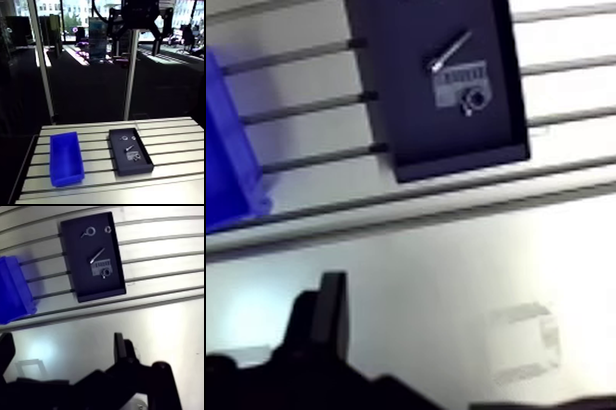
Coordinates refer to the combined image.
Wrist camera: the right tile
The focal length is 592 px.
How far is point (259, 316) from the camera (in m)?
0.598
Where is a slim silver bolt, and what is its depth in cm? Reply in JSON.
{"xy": [451, 49], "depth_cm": 50.3}
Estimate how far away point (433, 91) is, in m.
0.524
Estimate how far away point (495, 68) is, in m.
0.516
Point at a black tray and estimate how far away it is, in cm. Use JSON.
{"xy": [409, 120], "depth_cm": 53.4}
